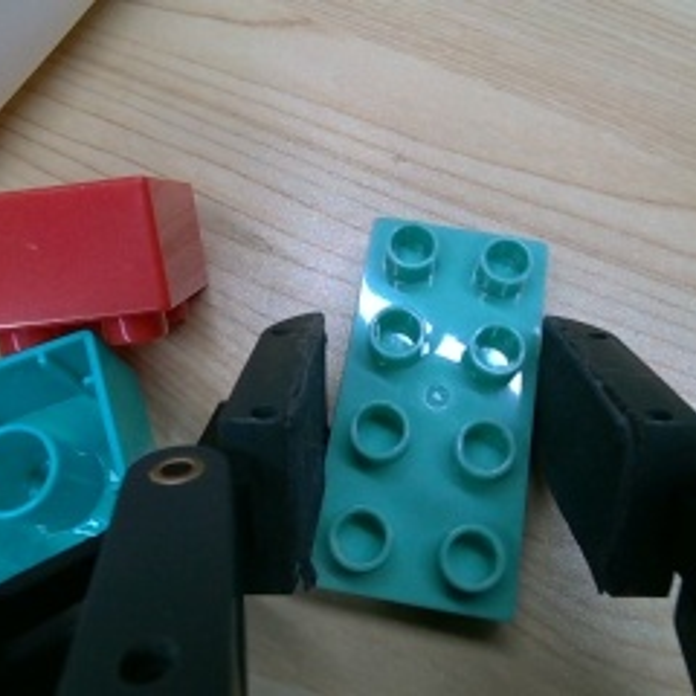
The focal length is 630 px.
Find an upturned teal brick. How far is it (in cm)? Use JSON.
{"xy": [7, 465], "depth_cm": 9.0}
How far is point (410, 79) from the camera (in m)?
0.136
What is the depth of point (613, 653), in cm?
9.8
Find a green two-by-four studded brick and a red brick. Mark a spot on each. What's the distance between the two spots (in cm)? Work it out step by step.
Green two-by-four studded brick: pixel (436, 421), depth ≈ 9.3 cm
Red brick: pixel (56, 262), depth ≈ 8.7 cm
Offset across the image ≈ 5.8 cm
Depth offset = 9.3 - 8.7 = 0.6 cm
Distance = √(offset across the image² + depth offset²) = √(5.8² + 0.6²) = 5.8 cm
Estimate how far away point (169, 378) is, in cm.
11.3
